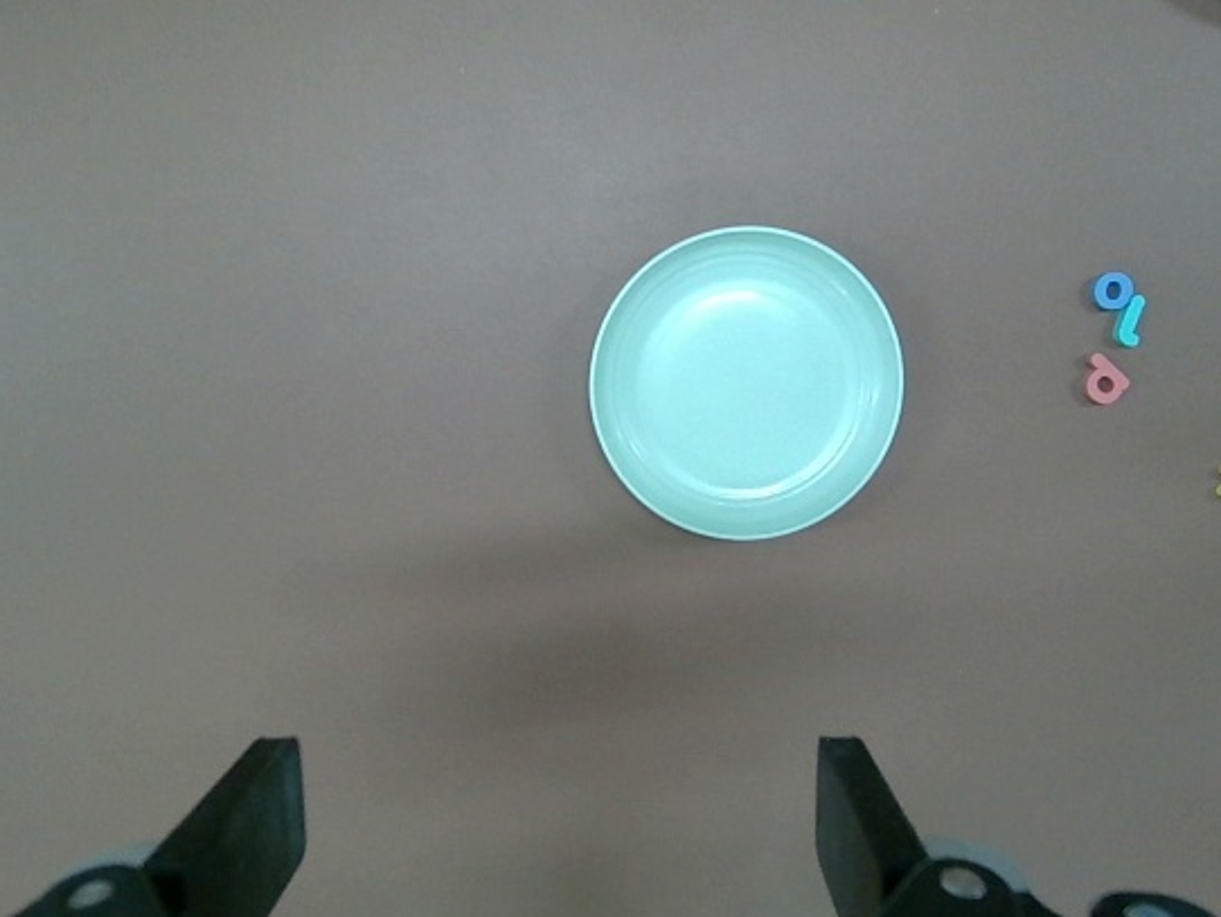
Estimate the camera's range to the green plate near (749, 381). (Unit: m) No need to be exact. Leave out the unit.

0.57

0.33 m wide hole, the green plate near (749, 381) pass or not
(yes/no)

yes

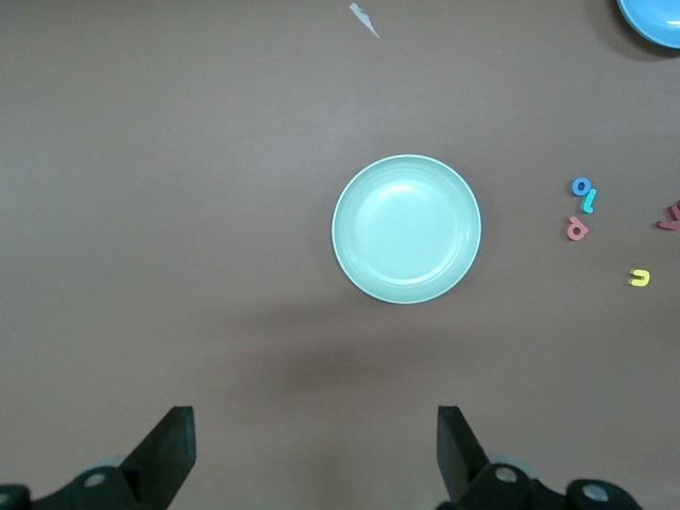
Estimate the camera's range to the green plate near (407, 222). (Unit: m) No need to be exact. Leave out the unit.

0.56

